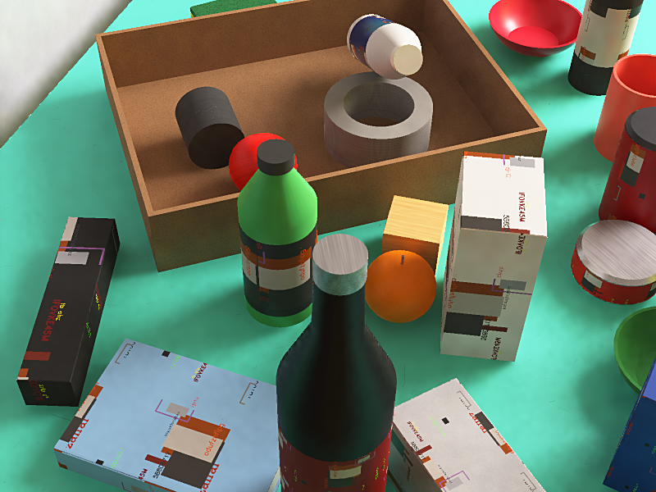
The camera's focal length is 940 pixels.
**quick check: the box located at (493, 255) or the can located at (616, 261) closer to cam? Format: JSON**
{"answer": "box"}

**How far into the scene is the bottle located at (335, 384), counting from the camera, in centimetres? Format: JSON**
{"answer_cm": 55.3}

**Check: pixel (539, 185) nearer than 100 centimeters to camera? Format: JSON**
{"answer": true}

